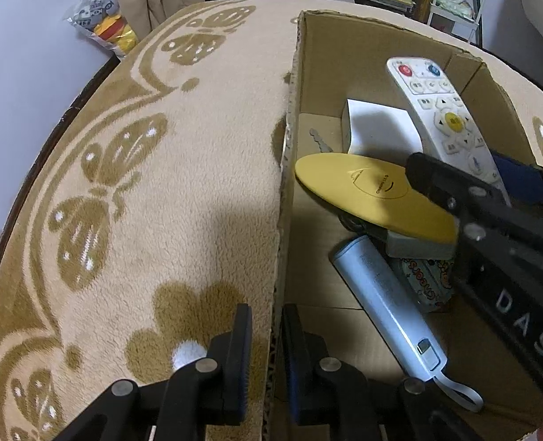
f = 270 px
Roughly how far is the spot at (322, 210) from the spot at (45, 328) in the actual scene?
28.3cm
Find the distance between the yellow oval lid at (371, 189) and the spot at (65, 245). Answer "not visible" if you can't see it.
27.6cm
ok so the white block at (381, 129) and the spot at (307, 435), which one is further away from the camera in this shot
Answer "not visible" if you can't see it.
the white block at (381, 129)
How far is the patterned rug at (163, 200) to the spot at (462, 195)? Answer "not visible" if you can't see it.
21.0cm
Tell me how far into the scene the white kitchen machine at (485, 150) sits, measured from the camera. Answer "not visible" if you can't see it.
not visible
Give the pixel coordinates of the pale blue tube. Answer "not visible" if you can't see it.
(389, 302)
How much distance lies between the spot at (385, 164) and the spot at (142, 291), point to point?
20.4cm
